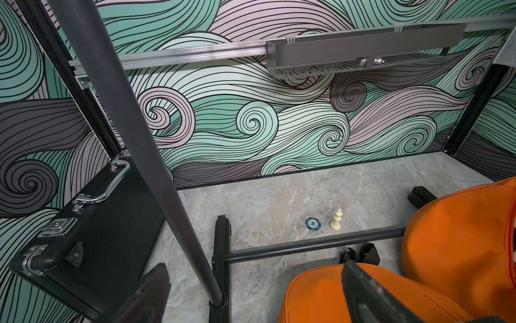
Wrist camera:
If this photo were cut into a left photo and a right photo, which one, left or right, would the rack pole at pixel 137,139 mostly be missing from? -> Right
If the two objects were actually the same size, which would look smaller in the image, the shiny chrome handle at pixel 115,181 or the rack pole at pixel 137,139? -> The shiny chrome handle
